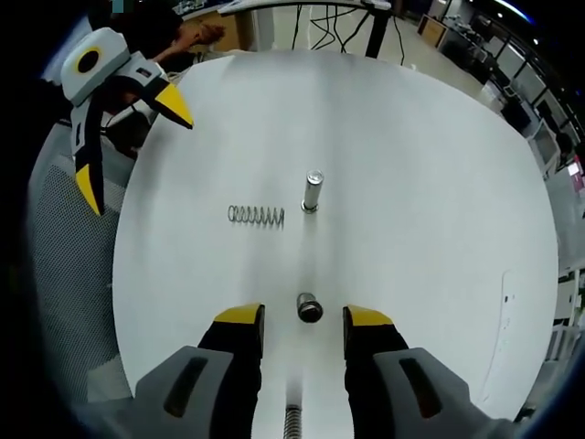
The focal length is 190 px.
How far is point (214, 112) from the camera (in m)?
0.22
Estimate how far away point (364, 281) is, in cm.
16.9
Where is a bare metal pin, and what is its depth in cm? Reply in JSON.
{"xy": [312, 189], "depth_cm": 13.9}
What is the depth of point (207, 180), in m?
0.19
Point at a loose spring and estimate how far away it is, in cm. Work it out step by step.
Location: (256, 214)
Edge pixels: (227, 214), (285, 218)
Apparent size = √((285 - 227)² + (218 - 214)²) = 58 px
Physical size ≈ 5.8 cm
Depth = focal length × physical size / apparent size = 190 × 5.8 / 58 = 19.0 cm
